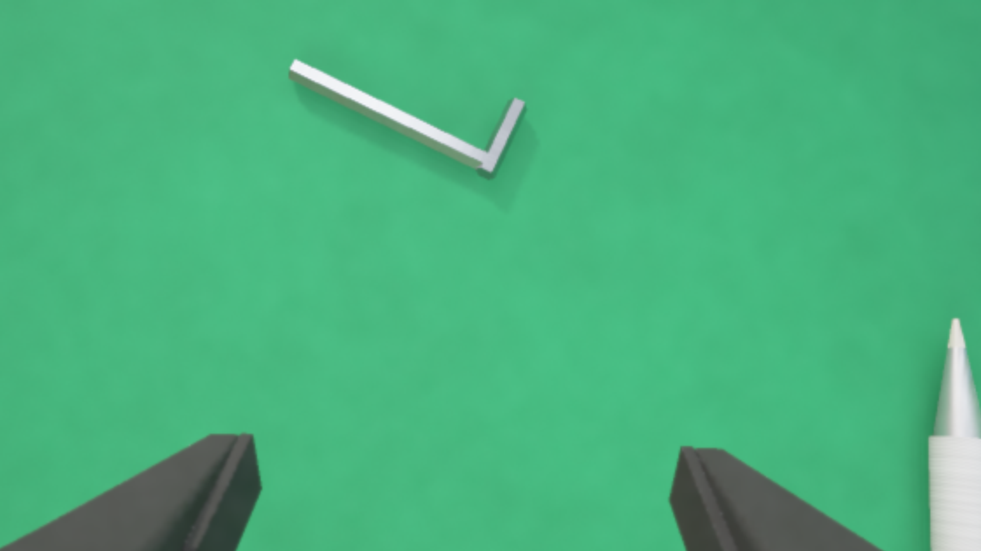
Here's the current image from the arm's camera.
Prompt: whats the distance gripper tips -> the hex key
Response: About 12.6 centimetres straight-line.

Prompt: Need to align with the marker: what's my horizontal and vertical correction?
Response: Move 14.9 centimetres to the right and 6.5 centimetres down to align with the marker.

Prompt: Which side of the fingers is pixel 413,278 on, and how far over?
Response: Around 1.9 centimetres to the left.

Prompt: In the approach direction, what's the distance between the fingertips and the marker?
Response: 6.4 centimetres ahead.

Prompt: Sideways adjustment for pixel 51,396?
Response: 11.4 centimetres to the left, approximately.

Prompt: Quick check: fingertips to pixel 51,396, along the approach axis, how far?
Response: Roughly 5.9 centimetres ahead of the tips.

